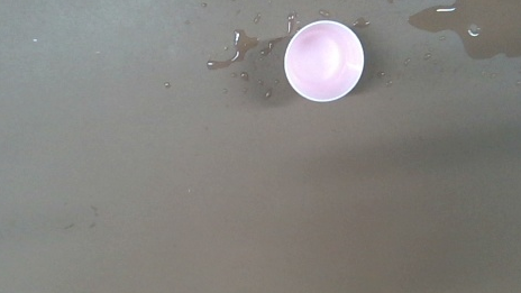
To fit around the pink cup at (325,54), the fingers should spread 8.6 centimeters.
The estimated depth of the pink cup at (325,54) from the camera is 47.8 centimeters.
